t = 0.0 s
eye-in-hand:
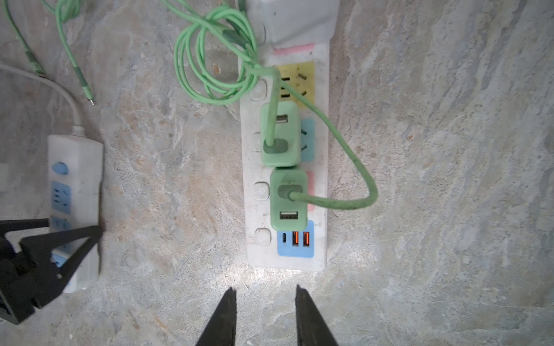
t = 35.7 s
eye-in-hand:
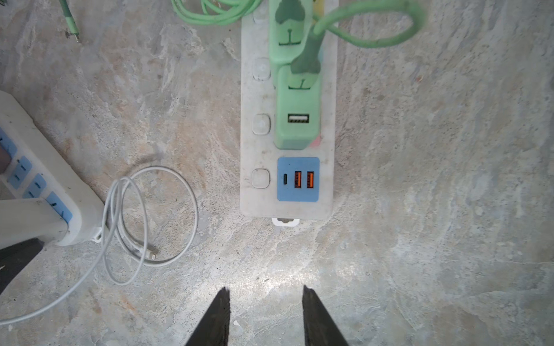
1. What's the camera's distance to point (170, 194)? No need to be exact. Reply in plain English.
It's about 8 inches away.
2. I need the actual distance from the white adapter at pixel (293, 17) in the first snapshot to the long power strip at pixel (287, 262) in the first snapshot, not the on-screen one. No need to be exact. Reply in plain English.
Best guess: 7 inches.
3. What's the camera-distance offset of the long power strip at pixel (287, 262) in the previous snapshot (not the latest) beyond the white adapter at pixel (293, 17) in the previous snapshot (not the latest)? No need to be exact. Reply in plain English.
The long power strip at pixel (287, 262) in the previous snapshot (not the latest) sits 2 inches further back.
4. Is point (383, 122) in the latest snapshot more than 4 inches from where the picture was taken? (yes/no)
yes
